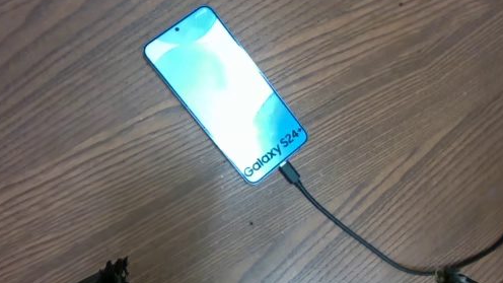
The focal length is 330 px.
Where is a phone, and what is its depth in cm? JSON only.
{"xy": [202, 63], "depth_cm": 29.9}
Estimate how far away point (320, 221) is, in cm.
33.6
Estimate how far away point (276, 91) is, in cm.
31.6
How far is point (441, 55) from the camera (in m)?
0.369
